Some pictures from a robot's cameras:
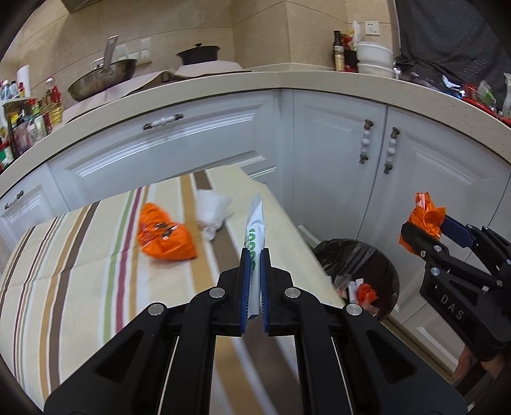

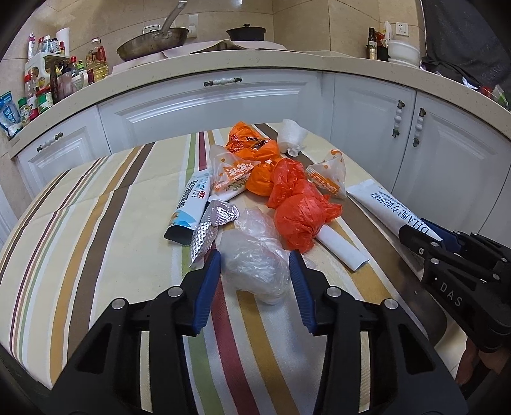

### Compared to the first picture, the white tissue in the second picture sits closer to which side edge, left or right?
right

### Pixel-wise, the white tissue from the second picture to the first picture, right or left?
left

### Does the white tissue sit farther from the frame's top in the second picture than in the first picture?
no

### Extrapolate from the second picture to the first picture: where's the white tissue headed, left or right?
left

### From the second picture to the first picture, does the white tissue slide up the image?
no

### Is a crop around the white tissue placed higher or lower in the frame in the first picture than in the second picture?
lower

